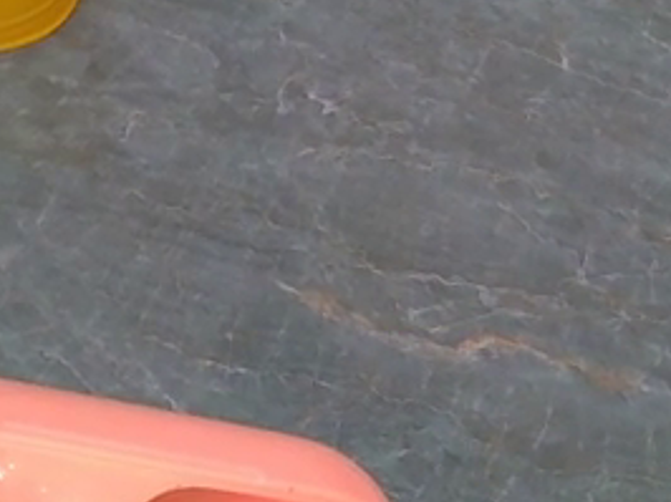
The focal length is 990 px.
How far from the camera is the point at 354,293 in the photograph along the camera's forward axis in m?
0.483

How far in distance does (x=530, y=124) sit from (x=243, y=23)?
0.180 meters

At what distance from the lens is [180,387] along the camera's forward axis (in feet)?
1.500

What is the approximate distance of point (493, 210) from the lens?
0.507 meters

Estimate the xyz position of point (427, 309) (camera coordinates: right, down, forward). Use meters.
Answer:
(0.044, 0.028, 0.476)

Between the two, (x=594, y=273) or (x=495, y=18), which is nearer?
(x=594, y=273)

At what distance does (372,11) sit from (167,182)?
16.7 cm

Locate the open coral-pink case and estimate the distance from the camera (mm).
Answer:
(66, 485), 98 mm

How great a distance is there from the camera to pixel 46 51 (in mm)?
579

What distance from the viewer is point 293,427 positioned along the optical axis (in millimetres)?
444

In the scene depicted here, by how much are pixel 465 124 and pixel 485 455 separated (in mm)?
190

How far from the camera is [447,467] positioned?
432 mm

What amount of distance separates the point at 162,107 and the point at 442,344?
21.1 centimetres

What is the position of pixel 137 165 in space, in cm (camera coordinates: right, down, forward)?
(-10.6, -4.6, 53.0)

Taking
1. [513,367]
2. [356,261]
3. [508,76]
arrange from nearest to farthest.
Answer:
[513,367] → [356,261] → [508,76]

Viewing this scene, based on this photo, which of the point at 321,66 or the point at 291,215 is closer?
the point at 291,215

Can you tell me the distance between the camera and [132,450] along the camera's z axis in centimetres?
9.6

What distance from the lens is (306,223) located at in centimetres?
50.6
